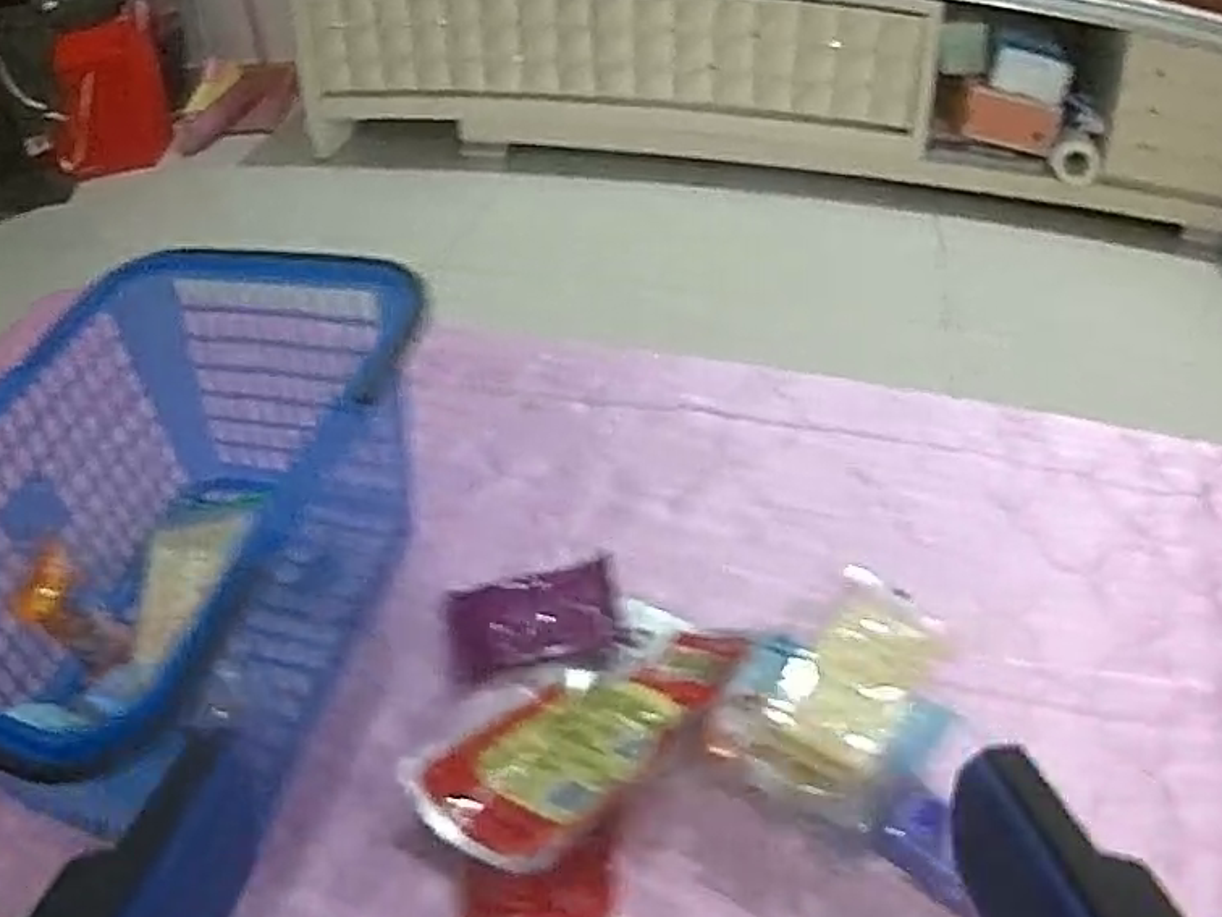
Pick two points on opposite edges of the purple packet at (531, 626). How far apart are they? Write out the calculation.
True size ≈ 7.4 cm
Endpoints: (448, 647), (619, 605)
Size in the image = sqrt((619 - 448)^2 + (647 - 605)^2) = 176 px
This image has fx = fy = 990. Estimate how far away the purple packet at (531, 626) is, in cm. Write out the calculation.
Distance = focal length * true size / size in the image = 990 * 7.4 / 176 = 41.6 cm
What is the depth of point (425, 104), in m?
1.642
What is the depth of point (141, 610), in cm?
41.7
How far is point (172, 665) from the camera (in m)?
0.255
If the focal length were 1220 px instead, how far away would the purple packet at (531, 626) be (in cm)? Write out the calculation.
Distance = focal length * true size / size in the image = 1220 * 7.4 / 176 = 51.3 cm
